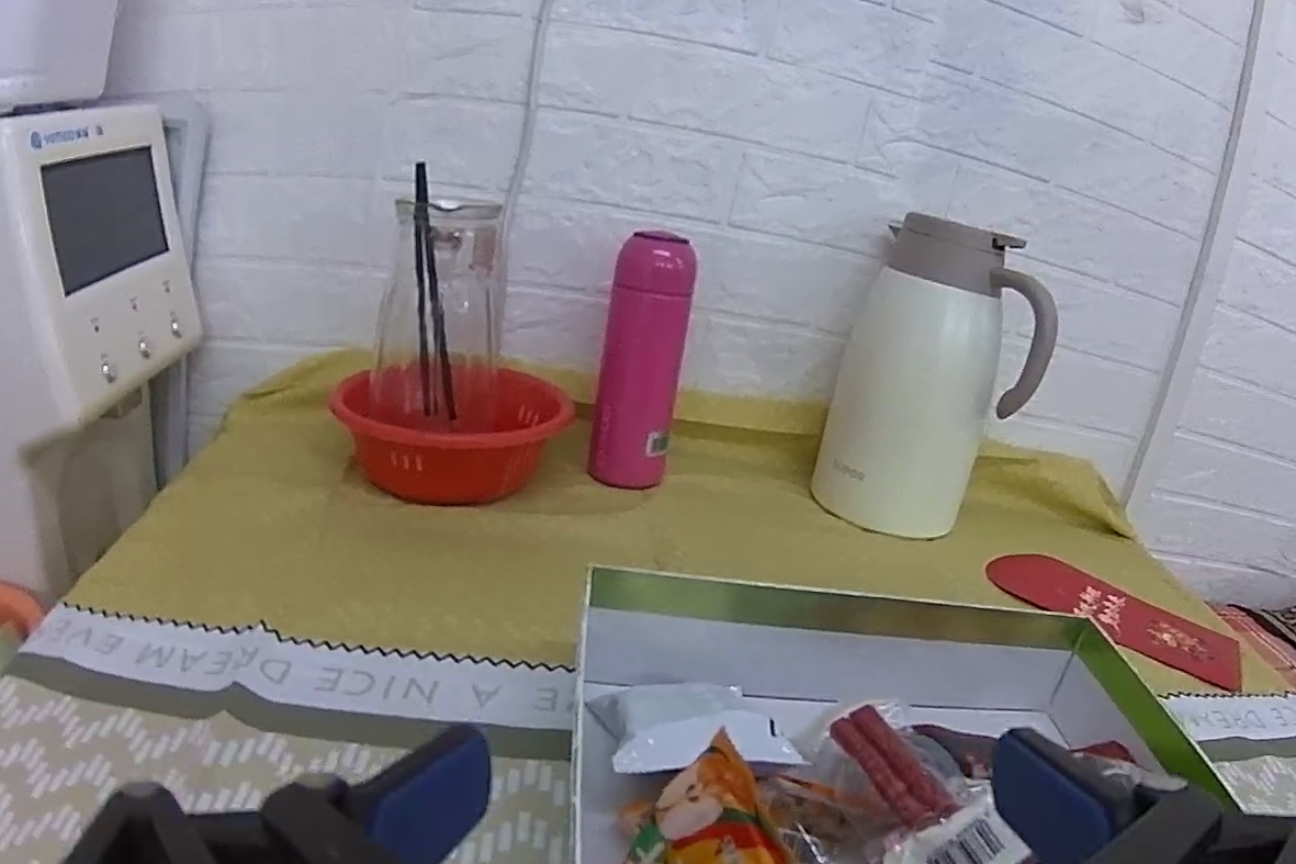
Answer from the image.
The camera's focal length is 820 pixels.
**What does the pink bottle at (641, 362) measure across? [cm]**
Something like 6.2 cm.

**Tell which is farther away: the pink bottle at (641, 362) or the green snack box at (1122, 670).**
Probably the pink bottle.

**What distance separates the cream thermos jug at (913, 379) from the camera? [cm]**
Depth: 61.4 cm.

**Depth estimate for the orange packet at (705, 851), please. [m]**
The orange packet at (705, 851) sits about 0.258 m away.

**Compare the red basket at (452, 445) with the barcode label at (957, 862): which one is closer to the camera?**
The barcode label is closer to the camera.

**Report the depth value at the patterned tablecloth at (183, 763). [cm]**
Depth: 27.6 cm.

